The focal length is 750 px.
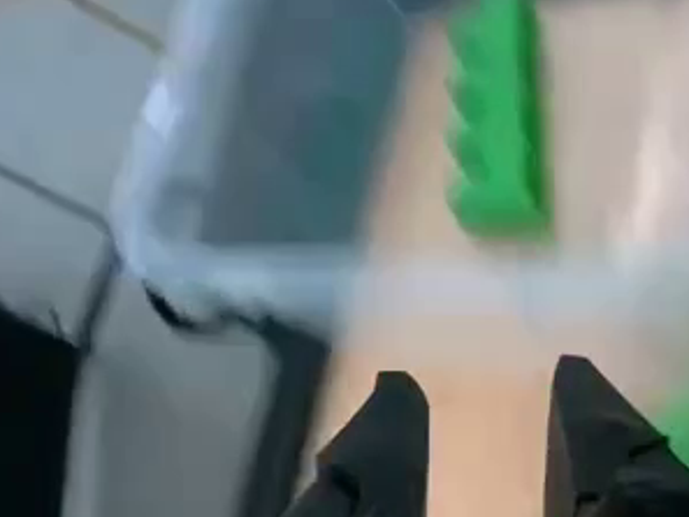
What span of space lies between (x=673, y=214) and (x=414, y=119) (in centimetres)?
14.3

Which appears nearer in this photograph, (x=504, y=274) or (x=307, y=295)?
(x=504, y=274)

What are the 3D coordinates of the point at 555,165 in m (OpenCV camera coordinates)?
(0.099, -0.043, 0.354)

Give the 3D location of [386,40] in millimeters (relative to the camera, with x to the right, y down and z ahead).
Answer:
(22, -114, 399)

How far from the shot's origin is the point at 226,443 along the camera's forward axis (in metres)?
1.38

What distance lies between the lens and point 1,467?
1296mm

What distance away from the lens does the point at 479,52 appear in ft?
1.20

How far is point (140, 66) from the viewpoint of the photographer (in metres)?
2.04

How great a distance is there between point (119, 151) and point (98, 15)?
0.56 metres

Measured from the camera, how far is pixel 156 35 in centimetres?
205.4

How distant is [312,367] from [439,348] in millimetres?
61

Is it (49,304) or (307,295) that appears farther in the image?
(49,304)

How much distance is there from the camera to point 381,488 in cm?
8.1

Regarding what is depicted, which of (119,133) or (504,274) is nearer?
(504,274)

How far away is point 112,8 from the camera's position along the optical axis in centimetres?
220.1

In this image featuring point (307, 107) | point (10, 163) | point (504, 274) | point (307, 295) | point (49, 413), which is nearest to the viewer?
point (504, 274)

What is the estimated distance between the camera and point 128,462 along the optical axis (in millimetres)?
1474

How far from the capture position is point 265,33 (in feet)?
1.00

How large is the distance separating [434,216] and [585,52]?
0.361 ft

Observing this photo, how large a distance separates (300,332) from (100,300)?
1471mm

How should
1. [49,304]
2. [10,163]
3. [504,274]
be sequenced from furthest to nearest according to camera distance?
[10,163] > [49,304] > [504,274]

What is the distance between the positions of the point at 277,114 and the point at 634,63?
175 millimetres

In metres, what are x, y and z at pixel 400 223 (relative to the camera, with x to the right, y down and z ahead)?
(0.028, -0.017, 0.378)
